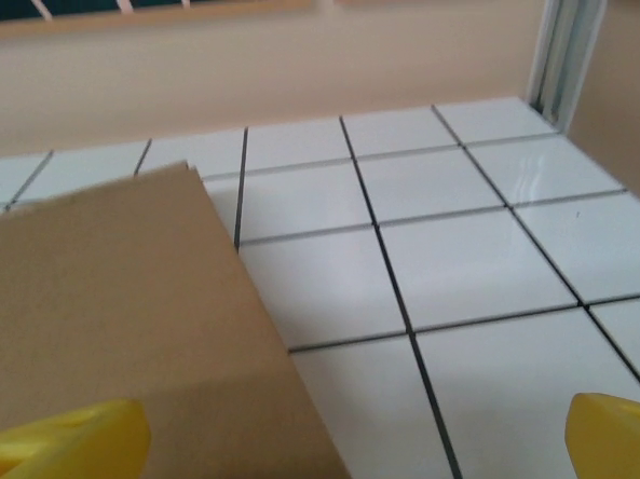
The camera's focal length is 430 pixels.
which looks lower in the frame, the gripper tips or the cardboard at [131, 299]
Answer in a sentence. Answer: In the frame, the gripper tips appear lower than the cardboard at [131, 299].
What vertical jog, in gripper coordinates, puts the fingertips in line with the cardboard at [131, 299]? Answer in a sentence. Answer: For the arm to point straight at the cardboard at [131, 299], its up/down shift in the gripper frame is 0.028 meters down.
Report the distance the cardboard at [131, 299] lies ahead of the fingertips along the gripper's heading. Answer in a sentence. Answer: The remaining forward travel before the fingers are even with the cardboard is 0.097 meters.
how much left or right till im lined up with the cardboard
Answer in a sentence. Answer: The left-right offset of the cardboard with respect to the end effector is 0.100 meters left.
